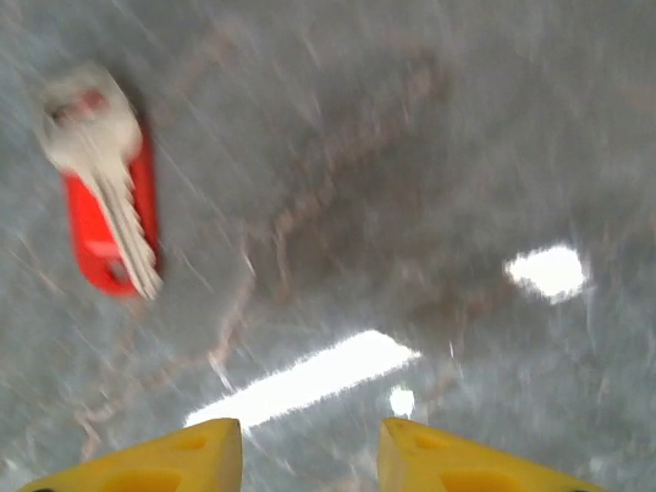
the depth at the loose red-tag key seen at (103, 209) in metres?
0.112 m
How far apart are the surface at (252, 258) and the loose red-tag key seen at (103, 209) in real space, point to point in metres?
0.037 m
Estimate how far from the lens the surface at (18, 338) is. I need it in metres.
0.130 m
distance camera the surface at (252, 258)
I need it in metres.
0.116 m
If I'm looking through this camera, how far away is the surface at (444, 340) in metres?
0.117 m
